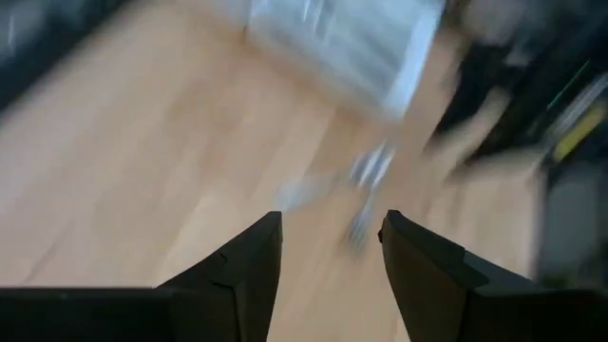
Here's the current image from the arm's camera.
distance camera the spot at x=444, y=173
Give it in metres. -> ~0.52 metres.
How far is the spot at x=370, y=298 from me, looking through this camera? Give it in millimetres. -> ~394 millimetres.
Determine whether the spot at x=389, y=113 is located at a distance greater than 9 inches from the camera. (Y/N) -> Y.
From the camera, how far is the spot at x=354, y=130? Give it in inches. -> ~19 inches.
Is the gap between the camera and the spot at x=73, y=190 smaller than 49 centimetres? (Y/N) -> Y.
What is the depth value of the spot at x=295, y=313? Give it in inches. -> ~14 inches.
